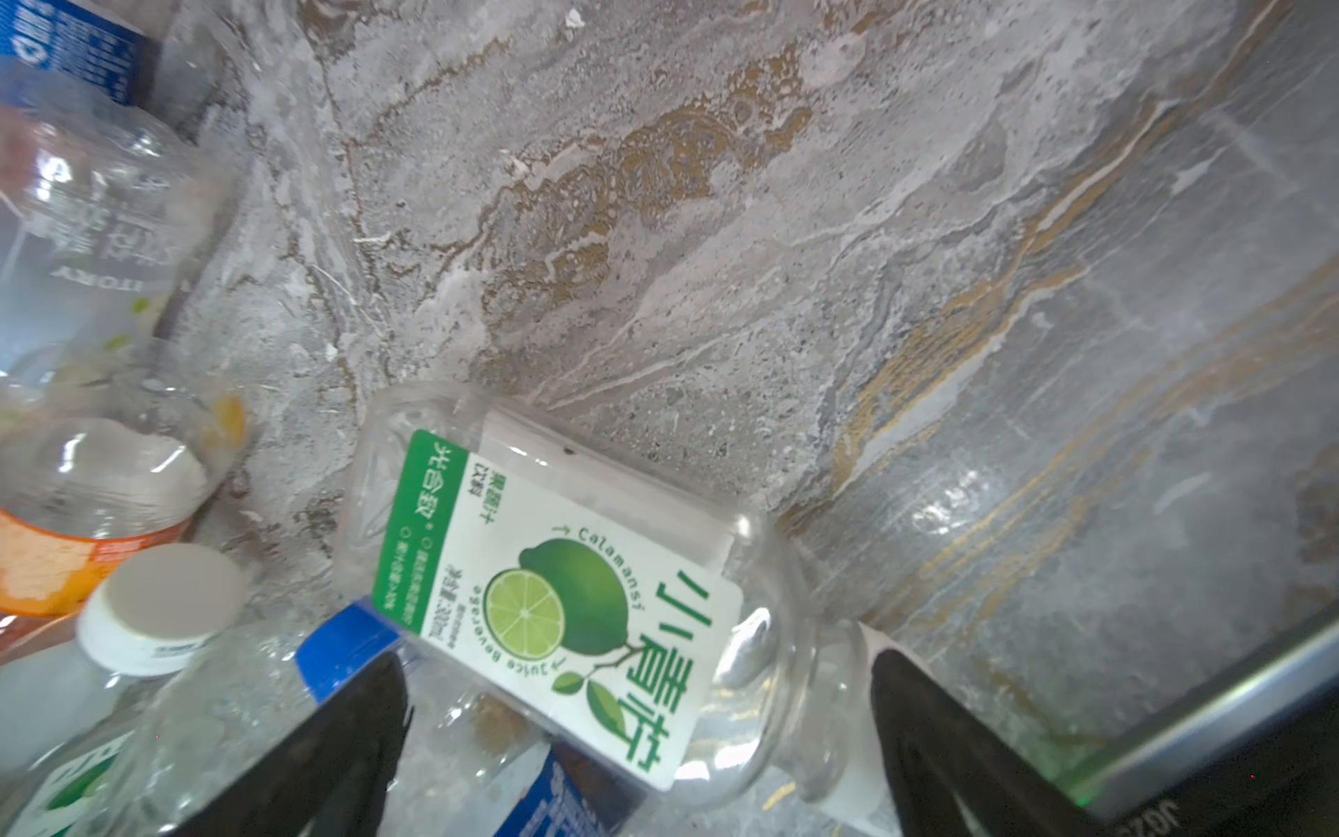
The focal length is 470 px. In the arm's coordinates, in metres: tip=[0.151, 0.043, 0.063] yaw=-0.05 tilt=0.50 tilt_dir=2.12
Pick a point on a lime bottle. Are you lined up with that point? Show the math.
Lime bottle: pixel (616, 597)
Spot straight below the gripper: (646, 643)
Gap right in the image: about -0.007 m
Gap up in the image: about 0.009 m
Image right, in the arm's axes = (cos(yaw), sin(yaw)) = (cos(-0.05), sin(-0.05)) = (0.999, -0.050)
Image up, in the arm's axes = (-sin(yaw), cos(yaw)) = (0.050, 0.999)
Move = gap right * image right + gap up * image up = -0.007 * (0.999, -0.050) + 0.009 * (0.050, 0.999) = (-0.007, 0.009) m
New position = tip + move = (0.151, 0.043) + (-0.007, 0.009) = (0.144, 0.052) m
Distance to move = sqrt((-0.007)^2 + 0.009^2) = 0.011 m
Lined up (within 0.02 m)? 0.011 < 0.02, so yes
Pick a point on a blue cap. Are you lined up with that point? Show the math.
Blue cap: pixel (356, 635)
Spot straight below the gripper: (646, 643)
Gap right in the image: about -0.089 m
Gap up in the image: about -0.013 m
Image right, in the arm's axes = (cos(yaw), sin(yaw)) = (cos(-0.05), sin(-0.05)) = (0.999, -0.050)
Image up, in the arm's axes = (-sin(yaw), cos(yaw)) = (0.050, 0.999)
Move = gap right * image right + gap up * image up = -0.089 * (0.999, -0.050) + (-0.013) * (0.050, 0.999) = (-0.090, -0.009) m
New position = tip + move = (0.151, 0.043) + (-0.090, -0.009) = (0.061, 0.034) m
Distance to move = sqrt((-0.090)^2 + (-0.009)^2) = 0.090 m
Lined up (within 0.02 m)? 0.090 >= 0.02, so no
